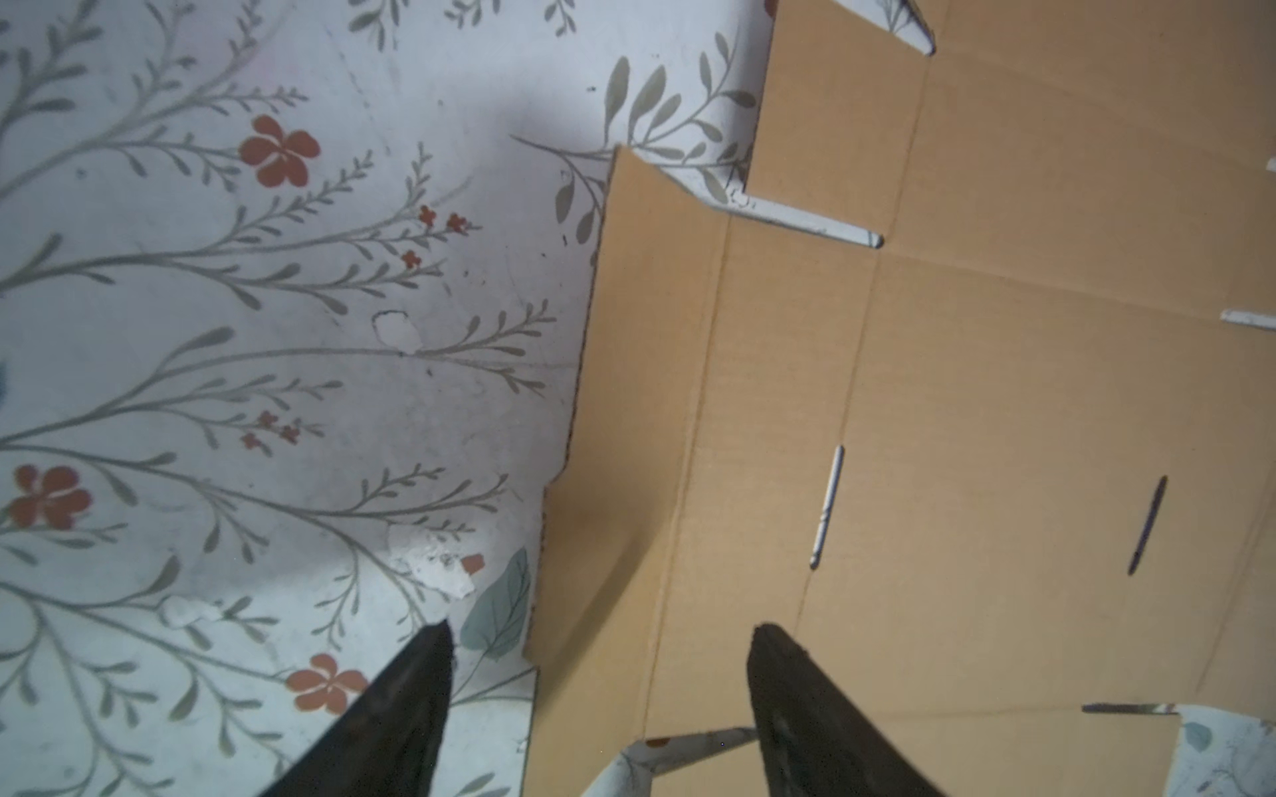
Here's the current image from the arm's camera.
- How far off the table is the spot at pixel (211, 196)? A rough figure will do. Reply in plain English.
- The spot at pixel (211, 196) is 0 centimeters above the table.
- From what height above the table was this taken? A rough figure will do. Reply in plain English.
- The lens's height over the table is 11 centimeters.
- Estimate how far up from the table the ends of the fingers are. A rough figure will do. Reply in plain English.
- To bring its tips level with the table, the hand must descend 3 centimeters.
